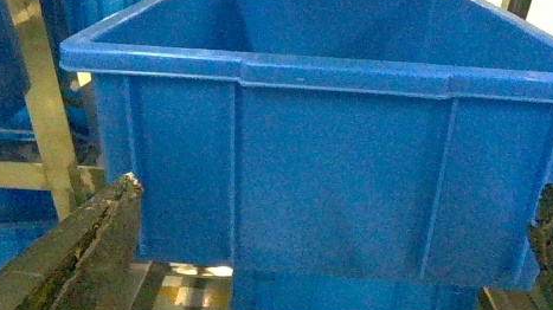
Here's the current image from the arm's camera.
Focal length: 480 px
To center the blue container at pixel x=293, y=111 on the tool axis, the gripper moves 11 mm left and 90 mm down.
